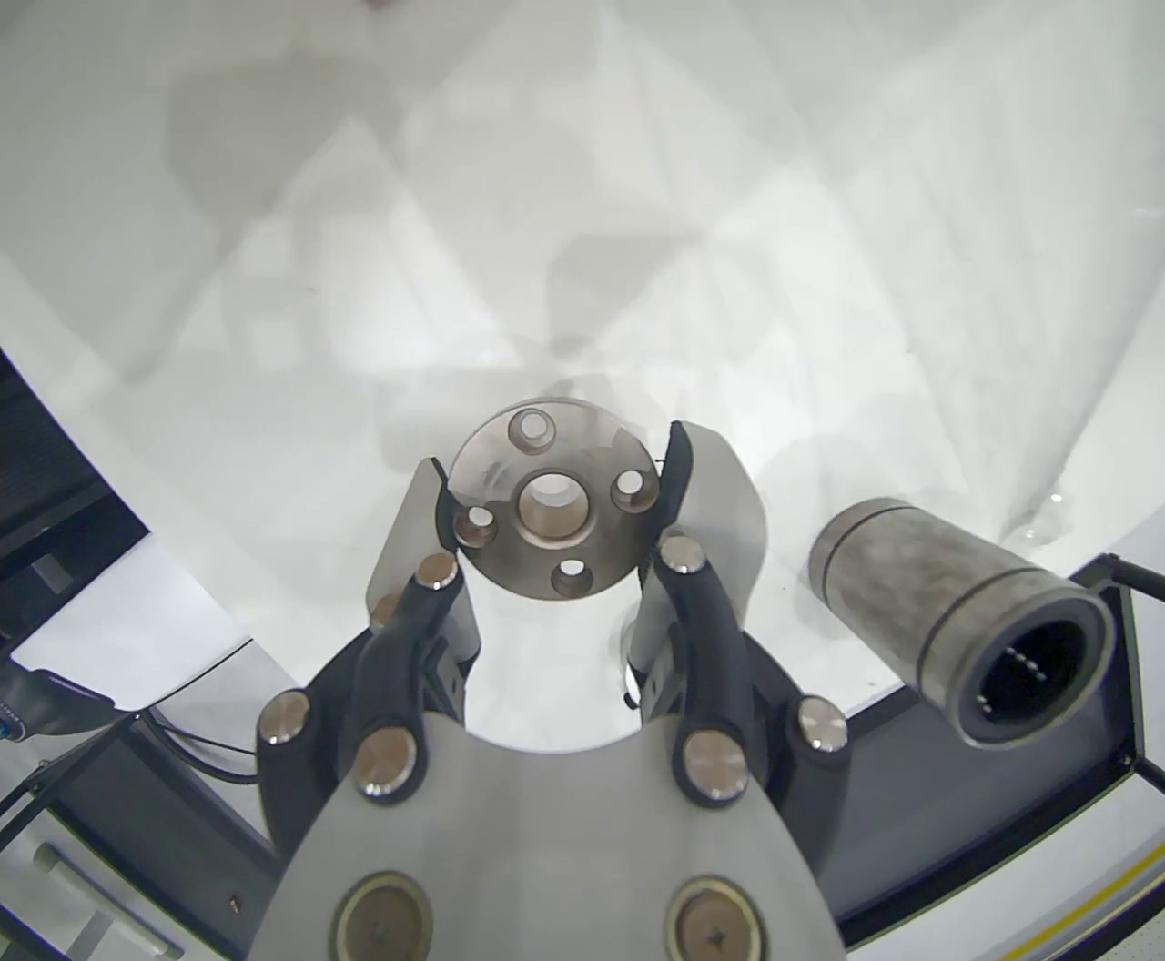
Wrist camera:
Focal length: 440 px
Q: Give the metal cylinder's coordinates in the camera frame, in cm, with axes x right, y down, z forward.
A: (10.4, 3.9, 11.2)
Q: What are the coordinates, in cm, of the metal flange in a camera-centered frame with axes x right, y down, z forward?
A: (-0.4, 1.5, 11.1)
